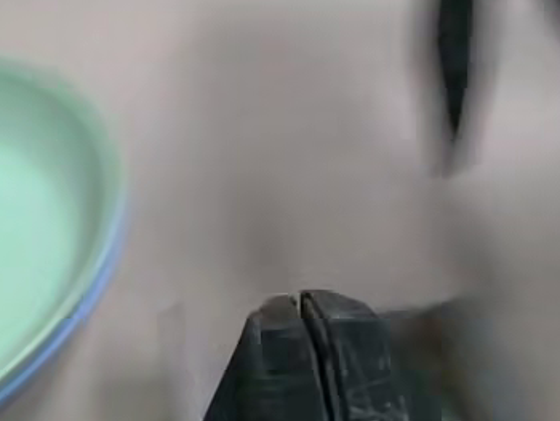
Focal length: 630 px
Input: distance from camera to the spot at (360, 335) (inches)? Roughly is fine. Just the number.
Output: 3
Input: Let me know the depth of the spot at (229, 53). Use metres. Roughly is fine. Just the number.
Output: 0.31
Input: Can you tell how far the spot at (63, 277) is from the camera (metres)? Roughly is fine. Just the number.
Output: 0.21
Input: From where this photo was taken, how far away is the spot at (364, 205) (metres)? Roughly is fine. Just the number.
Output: 0.25
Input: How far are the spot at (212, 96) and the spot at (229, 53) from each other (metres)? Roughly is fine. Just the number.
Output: 0.03
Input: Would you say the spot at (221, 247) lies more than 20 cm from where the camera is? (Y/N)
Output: Y.
